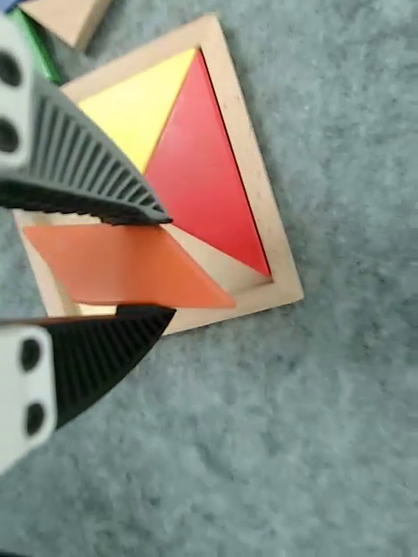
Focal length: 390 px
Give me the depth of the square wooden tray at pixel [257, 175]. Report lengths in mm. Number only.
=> 145
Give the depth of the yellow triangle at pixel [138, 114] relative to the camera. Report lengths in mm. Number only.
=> 161
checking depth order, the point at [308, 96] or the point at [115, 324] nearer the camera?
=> point at [115, 324]
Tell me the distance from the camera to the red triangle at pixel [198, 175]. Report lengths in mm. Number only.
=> 153
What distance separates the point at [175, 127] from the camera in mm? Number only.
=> 156
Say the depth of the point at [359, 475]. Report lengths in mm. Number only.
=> 139
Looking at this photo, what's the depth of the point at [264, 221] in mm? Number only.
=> 145
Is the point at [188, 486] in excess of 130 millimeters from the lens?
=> Yes
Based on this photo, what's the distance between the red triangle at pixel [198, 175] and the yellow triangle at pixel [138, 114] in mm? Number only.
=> 37
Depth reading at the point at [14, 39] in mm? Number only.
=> 70
